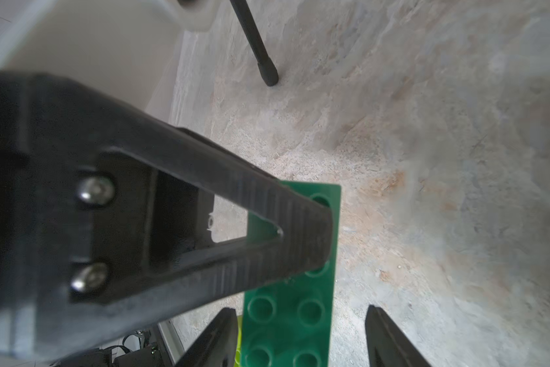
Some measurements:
Query: Let me know the depth of the green brick. Give it in m. Number only.
Result: 0.082
Query: Where does the green brick sit laterally compared with the fingertips (m)? Number only. Positive means right.
Result: -0.006
